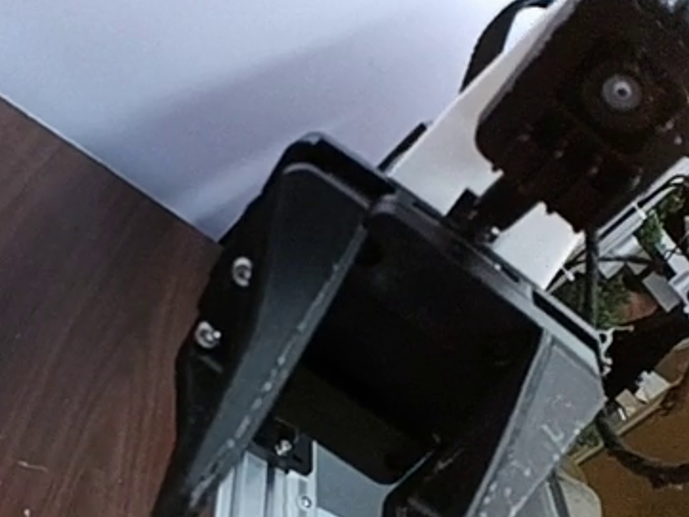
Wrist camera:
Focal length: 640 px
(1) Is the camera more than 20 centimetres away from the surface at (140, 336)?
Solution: Yep
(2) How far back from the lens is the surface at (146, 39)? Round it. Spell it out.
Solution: Sixty centimetres
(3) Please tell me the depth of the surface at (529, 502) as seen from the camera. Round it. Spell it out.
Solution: Seventy-seven centimetres
